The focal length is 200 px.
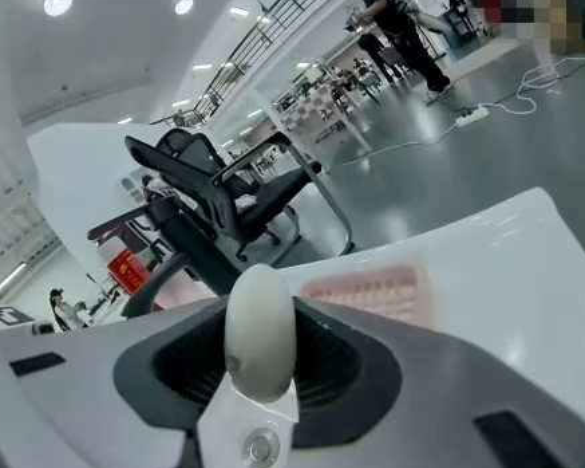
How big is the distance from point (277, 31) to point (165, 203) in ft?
21.737

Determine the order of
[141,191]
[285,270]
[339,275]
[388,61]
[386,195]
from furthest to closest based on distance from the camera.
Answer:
[388,61], [141,191], [386,195], [285,270], [339,275]

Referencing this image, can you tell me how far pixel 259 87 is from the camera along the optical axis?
5.203 metres

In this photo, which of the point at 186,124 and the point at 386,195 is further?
the point at 186,124

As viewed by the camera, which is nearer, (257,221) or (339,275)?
(339,275)

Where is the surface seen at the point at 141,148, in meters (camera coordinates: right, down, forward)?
(-0.523, -0.287, 0.540)

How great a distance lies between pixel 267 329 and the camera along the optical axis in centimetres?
8.0

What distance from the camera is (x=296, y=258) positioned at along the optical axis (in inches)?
51.80

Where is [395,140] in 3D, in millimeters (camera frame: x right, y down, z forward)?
(967, -817, 1658)

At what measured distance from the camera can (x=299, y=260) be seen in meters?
1.266

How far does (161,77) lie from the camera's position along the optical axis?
4374mm

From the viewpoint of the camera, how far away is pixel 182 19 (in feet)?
9.974

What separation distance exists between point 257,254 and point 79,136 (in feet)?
12.736

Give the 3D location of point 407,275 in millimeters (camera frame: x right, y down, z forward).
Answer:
(94, 35, 159)

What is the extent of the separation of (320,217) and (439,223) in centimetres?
84.6

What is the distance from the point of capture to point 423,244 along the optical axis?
16.6 centimetres

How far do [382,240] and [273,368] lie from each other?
97.6 centimetres

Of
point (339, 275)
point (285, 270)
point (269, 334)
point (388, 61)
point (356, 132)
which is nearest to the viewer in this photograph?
point (269, 334)

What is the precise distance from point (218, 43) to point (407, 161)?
21.961 feet

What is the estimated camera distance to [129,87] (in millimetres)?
3942

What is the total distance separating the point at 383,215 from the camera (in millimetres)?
1081

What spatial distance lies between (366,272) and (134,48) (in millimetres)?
6957

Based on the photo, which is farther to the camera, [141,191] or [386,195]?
[141,191]
